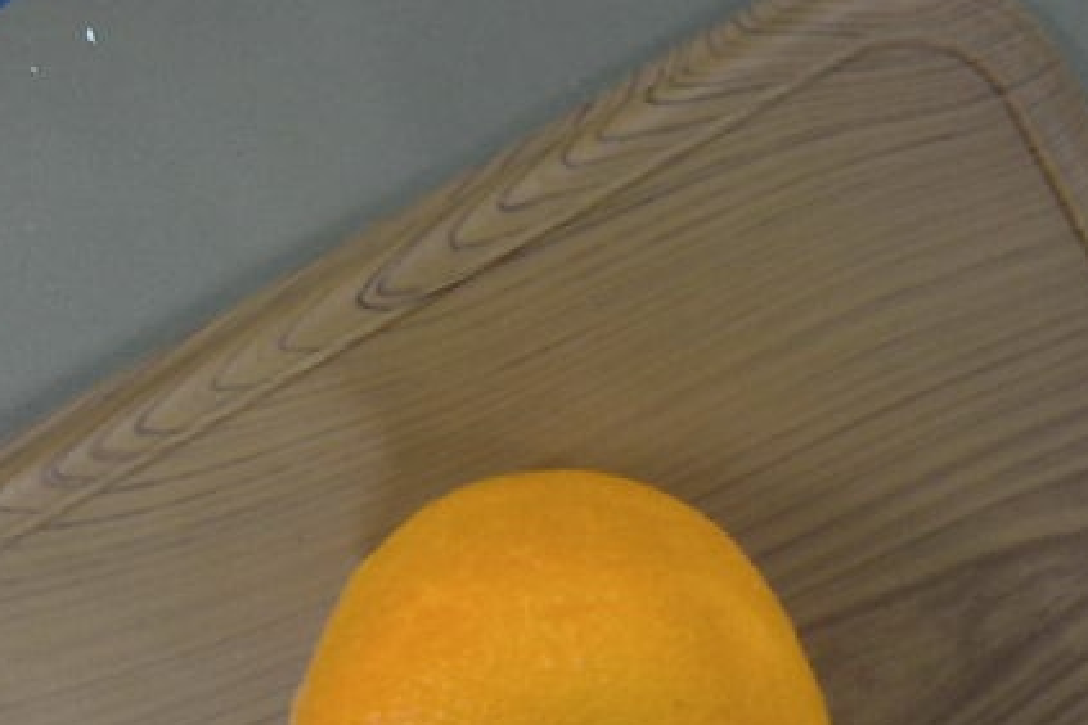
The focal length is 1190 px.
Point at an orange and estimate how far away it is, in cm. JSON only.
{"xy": [569, 659], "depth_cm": 14.2}
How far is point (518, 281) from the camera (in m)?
0.191
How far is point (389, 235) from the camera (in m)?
0.196
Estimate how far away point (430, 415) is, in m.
0.192
